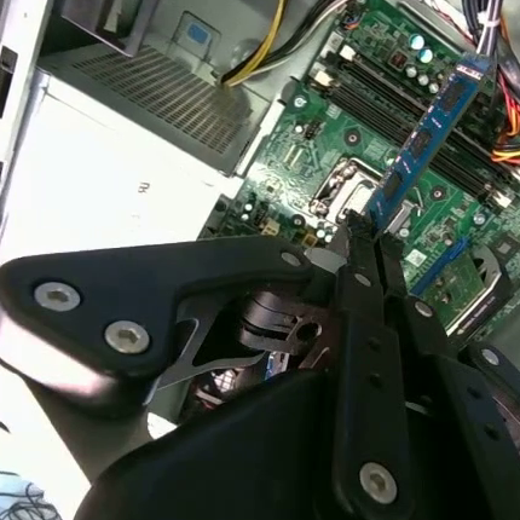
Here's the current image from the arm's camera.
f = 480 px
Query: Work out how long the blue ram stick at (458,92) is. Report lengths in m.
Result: 0.061 meters.
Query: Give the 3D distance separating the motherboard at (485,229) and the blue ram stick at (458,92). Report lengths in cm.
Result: 22.9 centimeters.
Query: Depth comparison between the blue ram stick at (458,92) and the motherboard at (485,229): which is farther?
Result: The motherboard.
